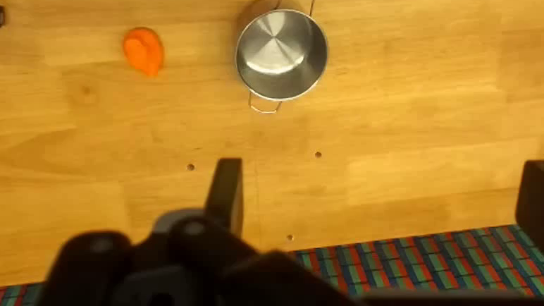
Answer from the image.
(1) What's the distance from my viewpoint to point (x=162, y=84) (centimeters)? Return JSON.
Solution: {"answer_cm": 58.1}
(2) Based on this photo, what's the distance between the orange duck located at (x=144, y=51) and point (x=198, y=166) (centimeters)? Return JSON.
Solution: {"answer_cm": 17.5}
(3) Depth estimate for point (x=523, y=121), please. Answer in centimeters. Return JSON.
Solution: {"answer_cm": 66.9}
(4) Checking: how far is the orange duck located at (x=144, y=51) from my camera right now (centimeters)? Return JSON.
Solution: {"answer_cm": 52.0}
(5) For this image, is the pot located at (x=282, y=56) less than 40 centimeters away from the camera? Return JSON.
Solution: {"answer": false}
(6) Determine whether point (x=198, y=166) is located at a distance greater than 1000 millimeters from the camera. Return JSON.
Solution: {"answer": false}
